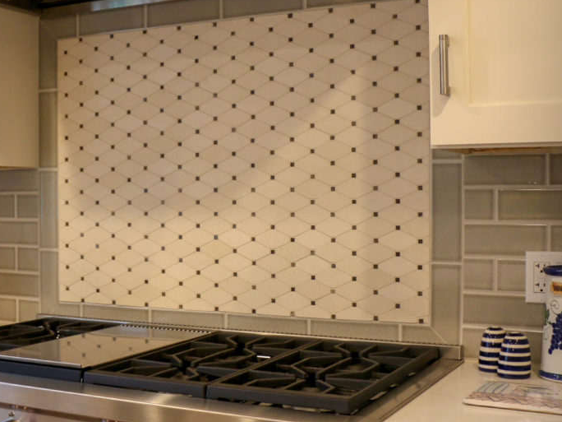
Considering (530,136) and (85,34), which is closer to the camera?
(530,136)

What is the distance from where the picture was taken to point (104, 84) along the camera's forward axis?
223cm

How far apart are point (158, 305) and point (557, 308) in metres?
1.04

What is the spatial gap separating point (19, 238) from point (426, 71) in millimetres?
1315

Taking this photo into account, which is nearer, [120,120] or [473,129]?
[473,129]

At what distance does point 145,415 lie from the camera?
138cm

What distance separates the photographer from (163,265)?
7.07 feet

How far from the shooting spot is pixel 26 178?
234cm

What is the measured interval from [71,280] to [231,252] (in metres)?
0.54

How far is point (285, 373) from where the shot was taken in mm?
1594

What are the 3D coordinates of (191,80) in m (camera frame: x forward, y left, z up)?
(2.11, 0.24, 0.36)

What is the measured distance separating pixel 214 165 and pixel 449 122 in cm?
75

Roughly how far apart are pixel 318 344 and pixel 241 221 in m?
0.39

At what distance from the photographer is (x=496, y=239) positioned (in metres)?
1.82

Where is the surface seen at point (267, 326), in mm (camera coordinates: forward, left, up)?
(2031, 36, -300)

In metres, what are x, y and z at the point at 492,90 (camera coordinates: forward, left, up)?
(1.50, -0.39, 0.22)

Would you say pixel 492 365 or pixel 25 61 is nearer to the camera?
pixel 492 365

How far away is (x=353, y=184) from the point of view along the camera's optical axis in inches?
75.8

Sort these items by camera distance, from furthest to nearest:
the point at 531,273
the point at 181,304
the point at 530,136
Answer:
1. the point at 181,304
2. the point at 531,273
3. the point at 530,136

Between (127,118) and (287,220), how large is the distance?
0.57 metres

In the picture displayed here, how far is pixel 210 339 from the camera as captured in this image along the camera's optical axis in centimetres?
195

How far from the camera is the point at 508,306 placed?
1819 millimetres

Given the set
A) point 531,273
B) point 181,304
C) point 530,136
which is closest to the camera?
point 530,136
